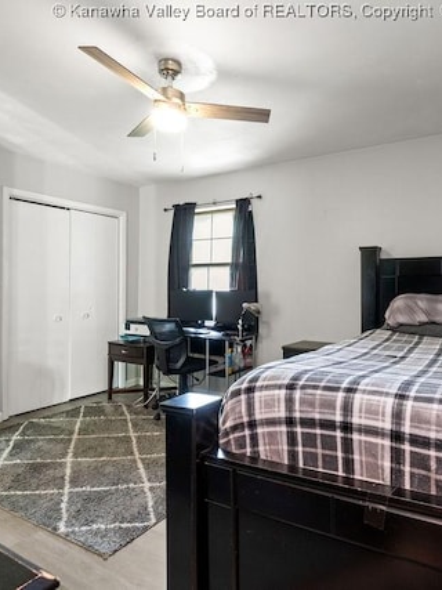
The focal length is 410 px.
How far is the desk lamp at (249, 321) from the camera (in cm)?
391.8
